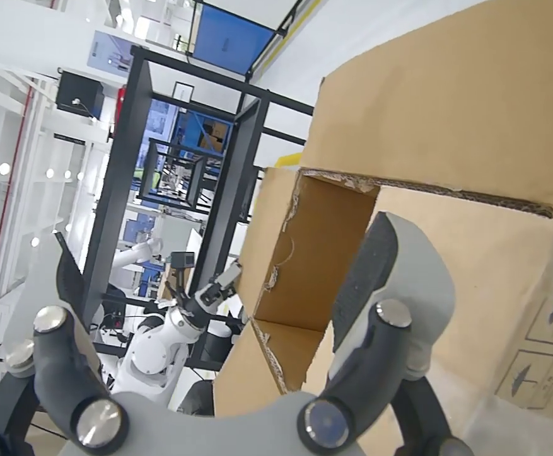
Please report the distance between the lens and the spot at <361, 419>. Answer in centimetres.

About 6 cm.

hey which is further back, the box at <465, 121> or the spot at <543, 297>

That's the box at <465, 121>.

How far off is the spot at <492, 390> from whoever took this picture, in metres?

The camera is 0.16 m from the spot at <492, 390>.

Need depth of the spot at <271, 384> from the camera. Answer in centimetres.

35 cm from the camera.

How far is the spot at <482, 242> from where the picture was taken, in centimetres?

The spot at <482, 242> sits about 17 cm away.

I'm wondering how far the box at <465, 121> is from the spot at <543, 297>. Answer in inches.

That's roughly 4 in.

